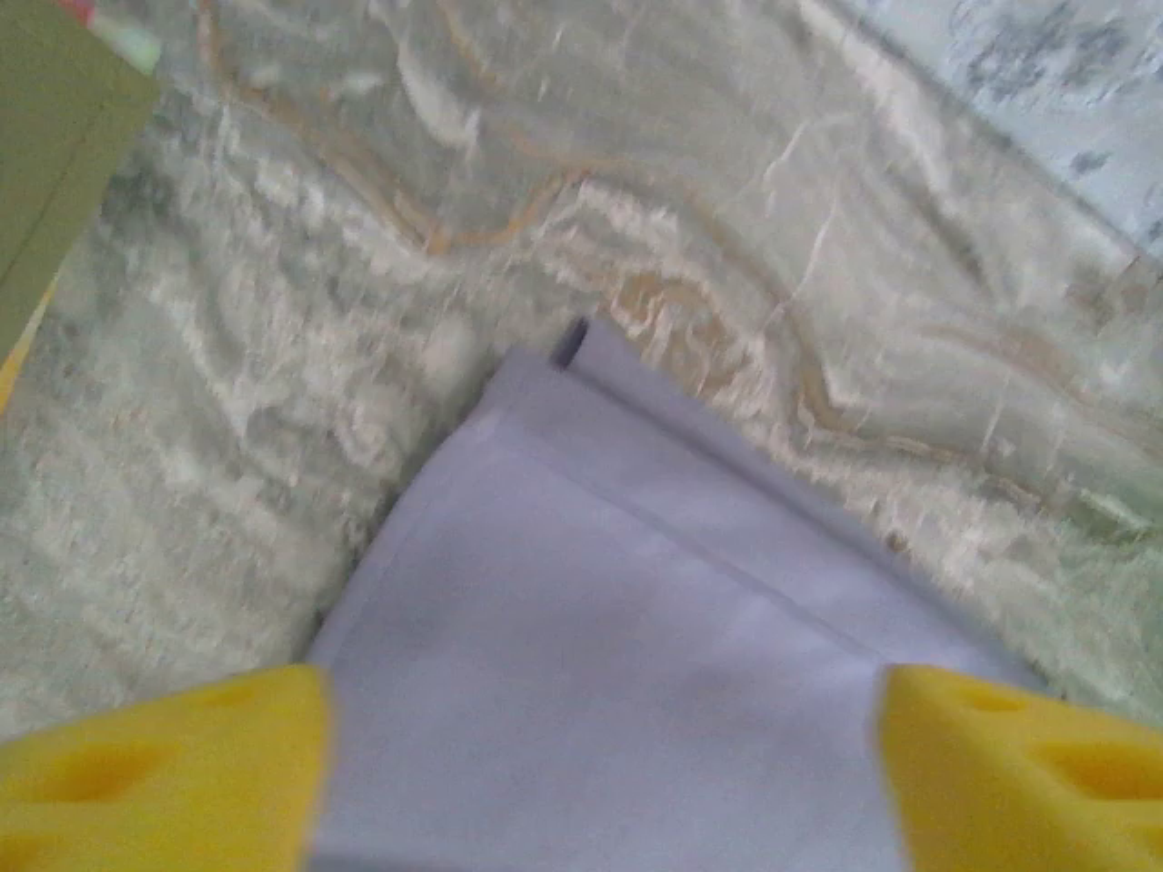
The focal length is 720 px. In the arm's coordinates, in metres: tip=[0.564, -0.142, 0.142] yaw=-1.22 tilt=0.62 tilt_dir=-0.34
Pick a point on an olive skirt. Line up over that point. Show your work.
Olive skirt: at (55, 146)
Where the gripper would land: (431, 569)
Offset right in the image ≈ -0.078 m
Offset up in the image ≈ 0.091 m
Image right, in the arm's axes = (cos(yaw), sin(yaw)) = (cos(-1.22), sin(-1.22)) = (0.344, -0.939)
Image up, in the arm's axes = (-sin(yaw), cos(yaw)) = (0.939, 0.344)
Move = offset right × image right + offset up × image up = -0.078 × (0.344, -0.939) + 0.091 × (0.939, 0.344) = (0.059, 0.105) m
New position = tip + move = (0.564, -0.142) + (0.059, 0.105) = (0.623, -0.037) m
Distance to move = √(0.059² + 0.105²) = 0.120 m
Lined up before moving (within 0.02 m)? 0.120 ≥ 0.02, so no
